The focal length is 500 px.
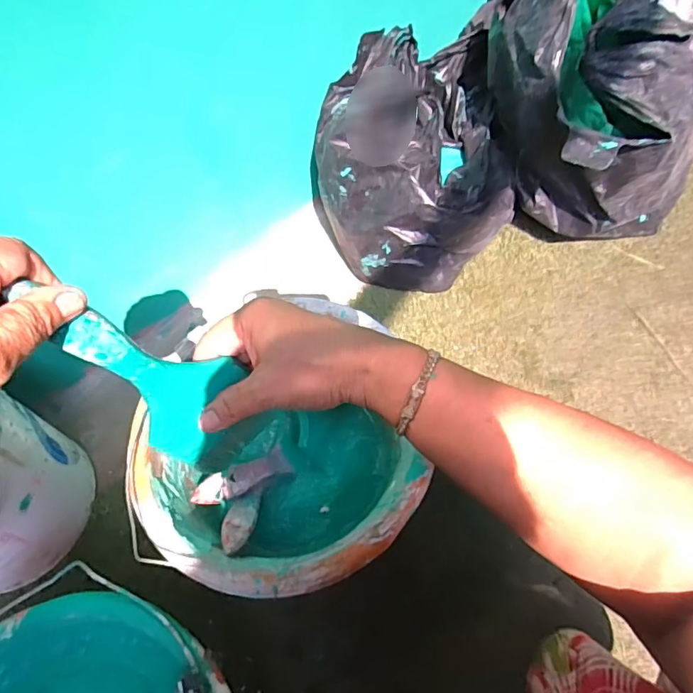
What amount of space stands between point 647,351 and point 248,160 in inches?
22.08

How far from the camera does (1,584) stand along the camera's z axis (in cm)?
50.8

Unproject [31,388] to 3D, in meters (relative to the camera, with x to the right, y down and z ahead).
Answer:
(-0.394, 0.053, 0.630)

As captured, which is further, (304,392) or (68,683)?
(68,683)

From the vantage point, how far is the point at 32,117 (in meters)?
0.431

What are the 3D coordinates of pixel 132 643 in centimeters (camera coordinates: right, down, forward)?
(-17.0, 23.6, 40.0)

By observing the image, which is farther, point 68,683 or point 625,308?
point 625,308

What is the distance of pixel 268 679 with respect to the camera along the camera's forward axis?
48.1 centimetres

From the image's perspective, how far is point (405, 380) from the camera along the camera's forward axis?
0.277 metres

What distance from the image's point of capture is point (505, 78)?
0.631 meters

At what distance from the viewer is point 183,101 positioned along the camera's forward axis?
513mm

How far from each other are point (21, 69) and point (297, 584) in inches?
17.85

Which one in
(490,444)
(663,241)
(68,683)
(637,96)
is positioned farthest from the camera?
(663,241)

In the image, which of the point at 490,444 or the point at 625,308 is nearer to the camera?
the point at 490,444

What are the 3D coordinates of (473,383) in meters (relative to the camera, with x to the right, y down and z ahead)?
(0.070, 0.021, 0.277)

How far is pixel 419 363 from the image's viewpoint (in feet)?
0.918

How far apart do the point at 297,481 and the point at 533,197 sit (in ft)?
1.564

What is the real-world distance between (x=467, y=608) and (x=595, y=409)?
0.906ft

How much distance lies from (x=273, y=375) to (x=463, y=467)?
11.7 cm

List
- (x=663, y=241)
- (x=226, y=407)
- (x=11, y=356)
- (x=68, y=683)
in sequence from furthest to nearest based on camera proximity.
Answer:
(x=663, y=241) > (x=68, y=683) > (x=226, y=407) > (x=11, y=356)

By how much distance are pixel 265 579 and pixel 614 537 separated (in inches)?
9.48

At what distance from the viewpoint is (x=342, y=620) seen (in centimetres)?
50.0

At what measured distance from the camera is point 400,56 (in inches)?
25.96
